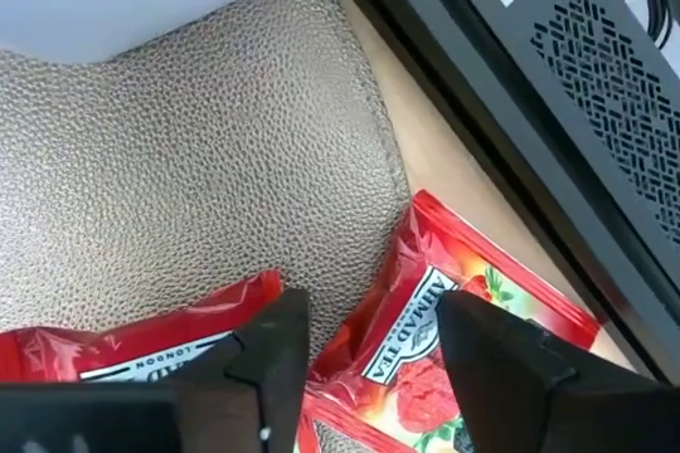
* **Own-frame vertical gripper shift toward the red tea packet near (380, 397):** Down.
